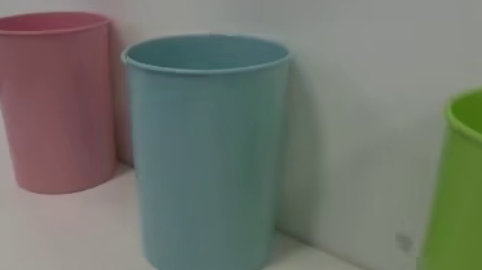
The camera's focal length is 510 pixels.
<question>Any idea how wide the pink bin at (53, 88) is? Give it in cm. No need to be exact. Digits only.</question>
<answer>15</answer>
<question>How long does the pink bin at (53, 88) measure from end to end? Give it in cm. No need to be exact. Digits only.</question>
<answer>26</answer>
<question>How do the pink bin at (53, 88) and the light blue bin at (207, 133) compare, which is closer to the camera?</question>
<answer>light blue bin</answer>
